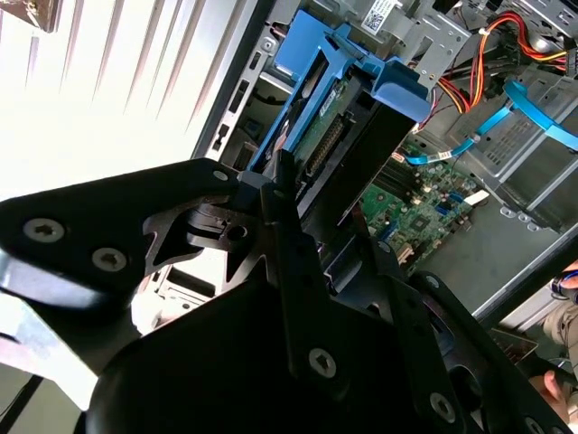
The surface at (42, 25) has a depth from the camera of 0.395 metres.
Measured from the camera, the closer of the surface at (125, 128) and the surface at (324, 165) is the surface at (324, 165).
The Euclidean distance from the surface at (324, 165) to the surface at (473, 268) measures 0.387 metres.
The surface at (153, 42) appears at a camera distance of 0.411 metres.
